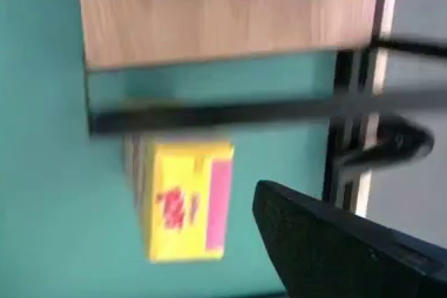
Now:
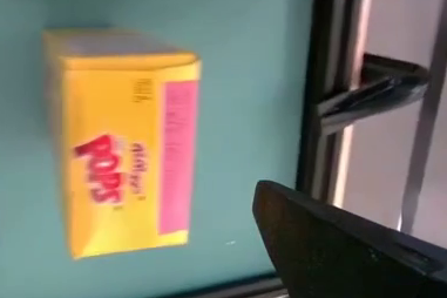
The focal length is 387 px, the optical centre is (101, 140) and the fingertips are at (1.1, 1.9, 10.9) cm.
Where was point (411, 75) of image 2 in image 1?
[418, 136]
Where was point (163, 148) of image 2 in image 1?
[209, 197]
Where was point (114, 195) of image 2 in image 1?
[179, 224]
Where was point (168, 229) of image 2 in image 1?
[211, 246]
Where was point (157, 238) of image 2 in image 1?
[204, 252]
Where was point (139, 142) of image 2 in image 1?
[195, 193]
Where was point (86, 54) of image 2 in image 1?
[166, 145]
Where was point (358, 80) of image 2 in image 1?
[373, 138]
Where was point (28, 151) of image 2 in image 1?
[109, 187]
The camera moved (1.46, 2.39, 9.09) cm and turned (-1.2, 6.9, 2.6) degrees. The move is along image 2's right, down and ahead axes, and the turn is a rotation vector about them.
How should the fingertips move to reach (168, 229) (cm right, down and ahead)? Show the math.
Match in image 1: (211, 246)
Lens distortion: small
Without the rotation = (211, 246) rotated by (1.2, -6.9, -2.6) degrees = (166, 231)
Disparity in x = 166 - 168 = -2 px, too small to triangulate
Depth ~ 14.2 cm
Right of the camera = (x - centre x) * depth / focal length = (168 - 101) * 14.2 / 387 = 2.5 cm
Down from the camera = (y - centre y) * depth / focal length = (229 - 140) * 14.2 / 387 = 3.3 cm
From the fingertips = (right, down, depth) - fingertips = (2.5, 3.3, 14.2) - (1.1, 1.9, 10.9) = (1.4, 1.4, 3.3) cm
Between the fingers? no
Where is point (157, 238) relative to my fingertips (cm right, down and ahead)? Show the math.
Match in image 1: (204, 252)
Lens distortion: small
Without the rotation = (204, 252) rotated by (1.2, -6.9, -2.6) degrees = (160, 237)
Disparity in x = 160 - 157 = 3 px, too small to triangulate
Depth ~ 14.2 cm
Right of the camera = (x - centre x) * depth / focal length = (157 - 101) * 14.2 / 387 = 2.1 cm
Down from the camera = (y - centre y) * depth / focal length = (238 - 140) * 14.2 / 387 = 3.6 cm
From the fingertips = (right, down, depth) - fingertips = (2.1, 3.6, 14.2) - (1.1, 1.9, 10.9) = (1.0, 1.7, 3.3) cm
Between the fingers? no
